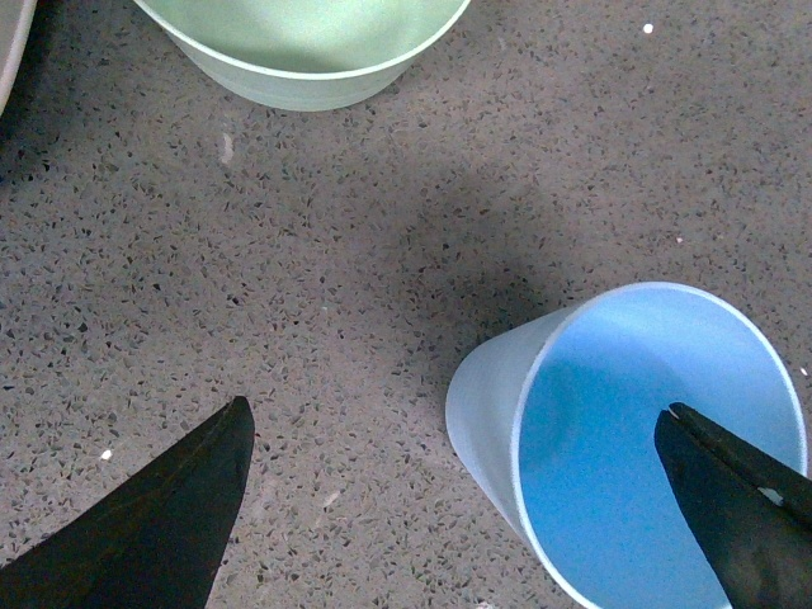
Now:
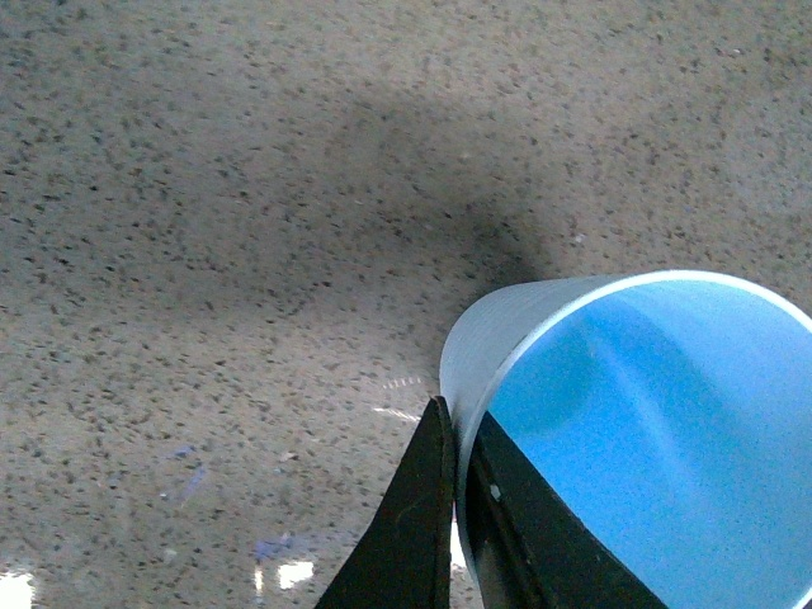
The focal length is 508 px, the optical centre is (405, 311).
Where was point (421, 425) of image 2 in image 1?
on the gripper
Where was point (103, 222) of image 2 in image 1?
hidden
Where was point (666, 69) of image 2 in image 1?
out of view
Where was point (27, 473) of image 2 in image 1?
out of view
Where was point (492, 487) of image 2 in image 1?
on the gripper
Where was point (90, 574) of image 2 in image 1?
out of view
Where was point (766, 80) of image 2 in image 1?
out of view
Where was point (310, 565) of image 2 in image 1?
out of view
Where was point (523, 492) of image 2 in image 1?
on the gripper
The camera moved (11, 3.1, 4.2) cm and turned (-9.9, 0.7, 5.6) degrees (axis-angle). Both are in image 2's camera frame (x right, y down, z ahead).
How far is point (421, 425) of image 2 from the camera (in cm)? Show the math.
Match in image 1: it moves with the camera, so can't triangulate
Depth: about 9.0 cm
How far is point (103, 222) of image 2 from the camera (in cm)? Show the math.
Match in image 1: hidden, so can't triangulate
Depth: about 14.9 cm
